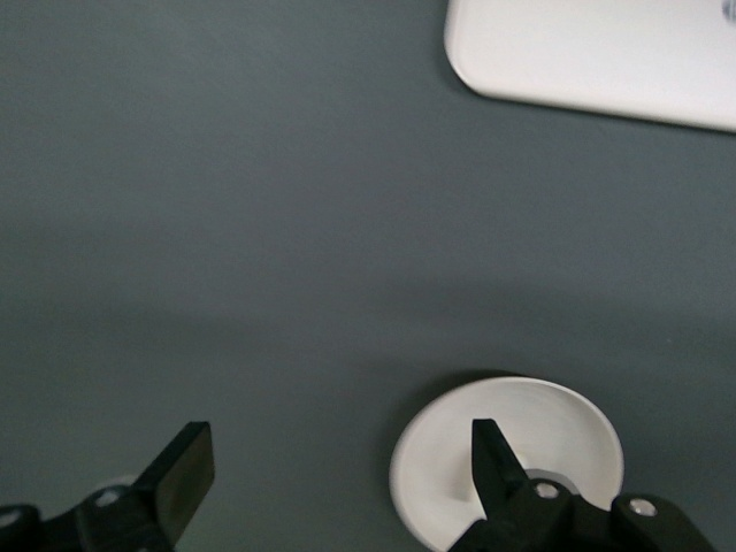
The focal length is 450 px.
**Question:** I'd like the distance from the camera to the plate near (564, 431).
**Answer:** 401 millimetres

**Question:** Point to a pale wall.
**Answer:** I can't answer that: there isn't a pale wall in the photo.

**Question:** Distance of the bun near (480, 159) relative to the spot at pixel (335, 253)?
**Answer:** I don't see the bun anywhere in the frame.

**Question:** distance from camera to the spot at pixel (216, 307)?
**Answer:** 383 millimetres

